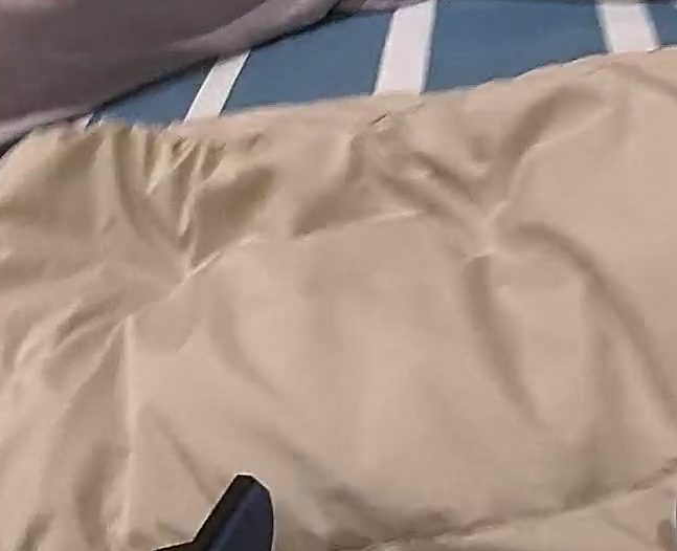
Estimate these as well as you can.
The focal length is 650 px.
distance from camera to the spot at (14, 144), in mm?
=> Looks like 483 millimetres.
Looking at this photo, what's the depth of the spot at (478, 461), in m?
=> Its depth is about 0.132 metres.
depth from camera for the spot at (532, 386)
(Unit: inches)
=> Looks like 5.4 inches.
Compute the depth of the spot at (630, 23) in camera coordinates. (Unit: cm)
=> Approximately 32.2 centimetres.
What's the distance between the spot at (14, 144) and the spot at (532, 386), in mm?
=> Looks like 489 millimetres.
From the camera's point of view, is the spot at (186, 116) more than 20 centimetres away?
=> Yes.
